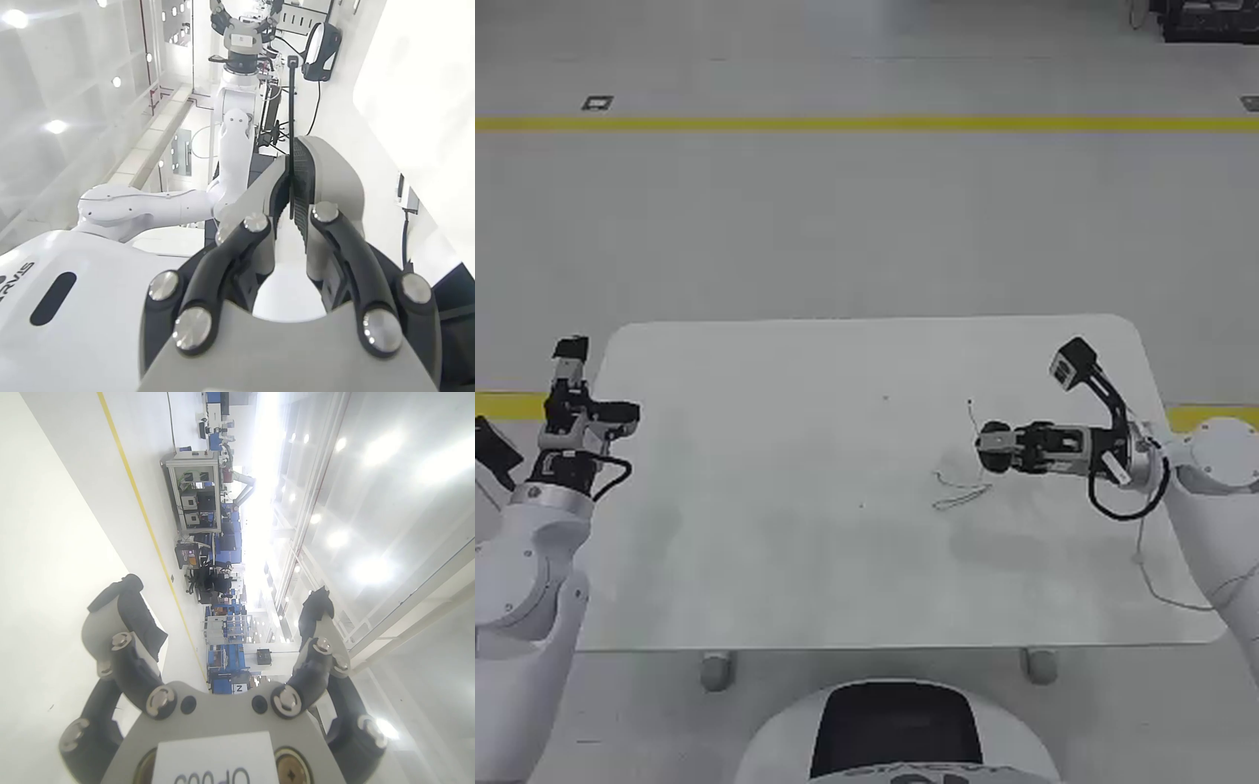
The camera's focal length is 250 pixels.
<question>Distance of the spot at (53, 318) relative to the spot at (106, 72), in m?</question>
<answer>6.82</answer>
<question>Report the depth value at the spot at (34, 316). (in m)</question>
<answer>0.42</answer>
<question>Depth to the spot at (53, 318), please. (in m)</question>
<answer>0.42</answer>
